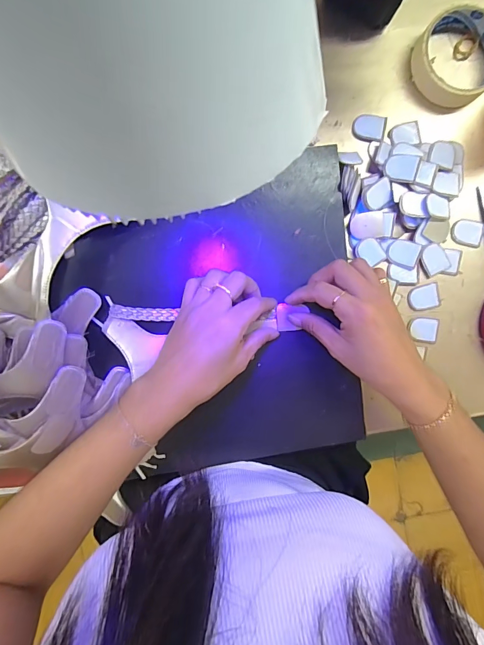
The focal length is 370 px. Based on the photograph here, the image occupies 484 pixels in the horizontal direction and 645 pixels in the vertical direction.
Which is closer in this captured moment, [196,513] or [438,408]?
[196,513]

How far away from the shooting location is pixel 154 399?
0.988 ft

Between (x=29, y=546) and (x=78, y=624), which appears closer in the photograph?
(x=78, y=624)

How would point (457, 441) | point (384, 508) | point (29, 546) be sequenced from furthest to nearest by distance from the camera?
point (384, 508) > point (457, 441) > point (29, 546)

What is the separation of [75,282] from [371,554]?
0.329 metres

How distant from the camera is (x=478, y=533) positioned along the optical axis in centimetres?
32.7

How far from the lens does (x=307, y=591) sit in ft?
0.648

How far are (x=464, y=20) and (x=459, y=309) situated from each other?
0.289 m

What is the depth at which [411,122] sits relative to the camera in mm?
386

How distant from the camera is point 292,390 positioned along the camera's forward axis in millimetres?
375

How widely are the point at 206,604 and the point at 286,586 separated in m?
0.044

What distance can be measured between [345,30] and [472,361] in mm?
369

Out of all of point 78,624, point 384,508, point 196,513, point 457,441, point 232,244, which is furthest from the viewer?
point 384,508

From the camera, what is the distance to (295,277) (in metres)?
0.375

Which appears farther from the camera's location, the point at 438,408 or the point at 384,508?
the point at 384,508

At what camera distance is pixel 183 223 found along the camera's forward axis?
1.175ft

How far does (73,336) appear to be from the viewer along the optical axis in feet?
1.111

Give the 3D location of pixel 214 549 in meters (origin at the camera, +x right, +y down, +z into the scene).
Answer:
(-0.016, 0.133, 0.217)

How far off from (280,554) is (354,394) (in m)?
0.196

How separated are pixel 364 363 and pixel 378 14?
332mm

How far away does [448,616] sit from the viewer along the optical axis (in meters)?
0.188

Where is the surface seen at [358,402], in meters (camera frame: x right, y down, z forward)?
(0.119, 0.082, 0.378)

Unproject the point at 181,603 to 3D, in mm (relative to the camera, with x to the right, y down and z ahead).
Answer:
(-30, 140, 184)
